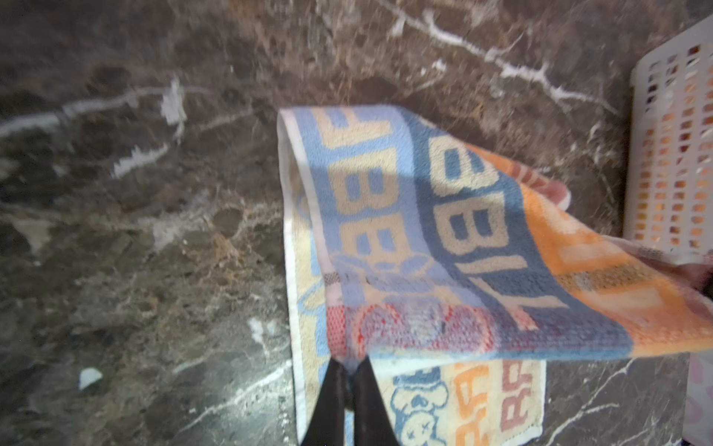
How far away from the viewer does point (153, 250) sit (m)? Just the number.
0.138
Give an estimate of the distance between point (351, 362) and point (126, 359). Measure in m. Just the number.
0.136
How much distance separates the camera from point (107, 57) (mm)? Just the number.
125
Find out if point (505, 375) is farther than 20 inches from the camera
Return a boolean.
False
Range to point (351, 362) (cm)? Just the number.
8.6
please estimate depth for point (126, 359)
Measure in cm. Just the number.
13.8
